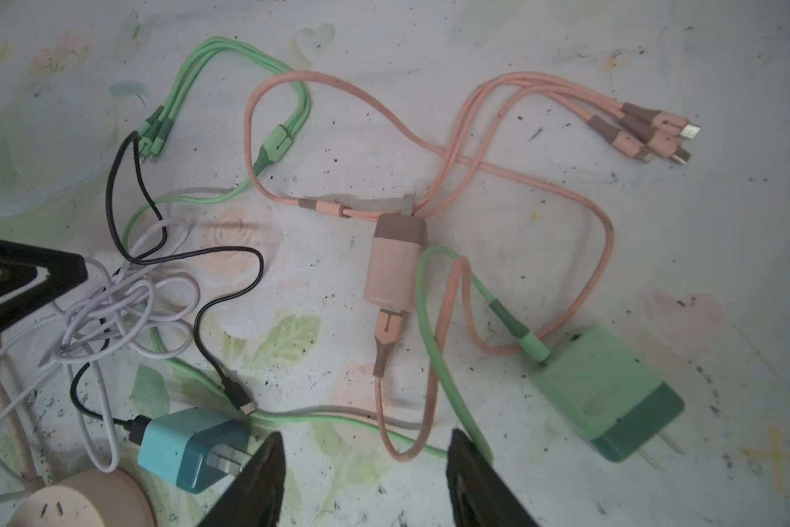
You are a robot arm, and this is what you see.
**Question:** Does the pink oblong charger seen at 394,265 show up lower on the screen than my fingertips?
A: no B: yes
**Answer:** A

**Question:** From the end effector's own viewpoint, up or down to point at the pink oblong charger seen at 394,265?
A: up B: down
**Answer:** A

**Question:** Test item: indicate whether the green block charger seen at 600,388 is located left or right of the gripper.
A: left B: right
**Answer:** B

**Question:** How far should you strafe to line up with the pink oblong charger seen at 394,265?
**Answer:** 16 millimeters to the right

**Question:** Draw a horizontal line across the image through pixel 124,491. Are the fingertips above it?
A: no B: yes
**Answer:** B

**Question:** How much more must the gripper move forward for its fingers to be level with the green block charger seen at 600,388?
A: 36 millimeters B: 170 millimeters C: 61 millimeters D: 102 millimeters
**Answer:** A

